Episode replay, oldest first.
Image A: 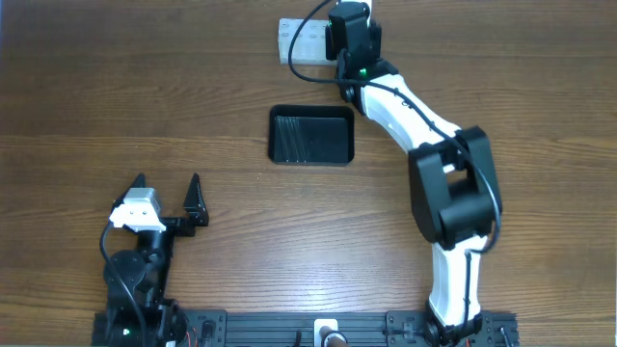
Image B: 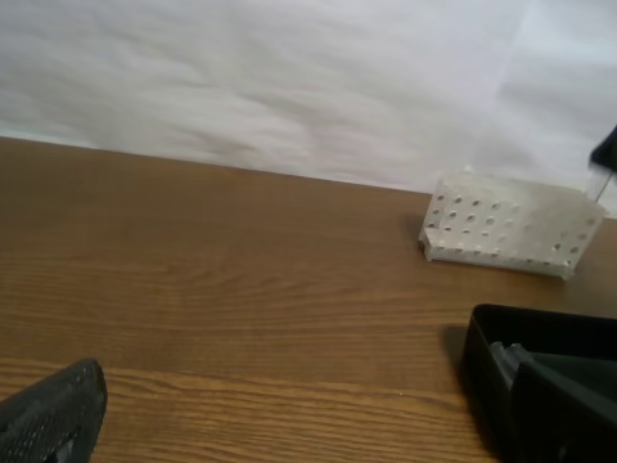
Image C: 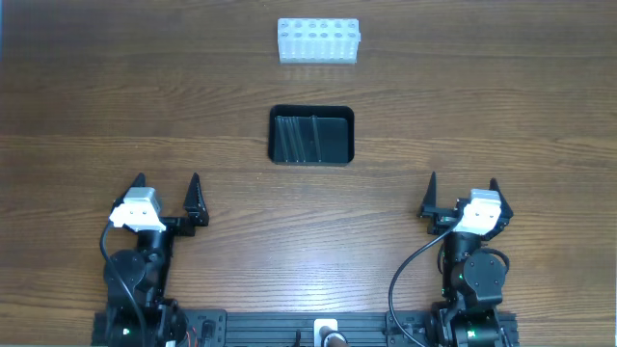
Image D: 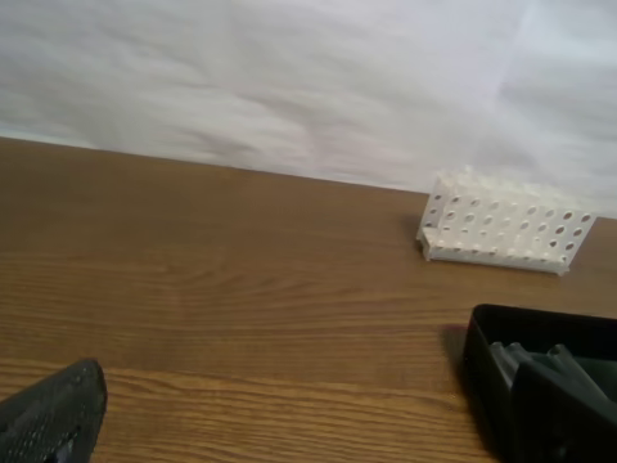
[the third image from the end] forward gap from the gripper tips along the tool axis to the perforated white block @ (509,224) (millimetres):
362
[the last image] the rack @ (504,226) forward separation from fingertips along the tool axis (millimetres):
362
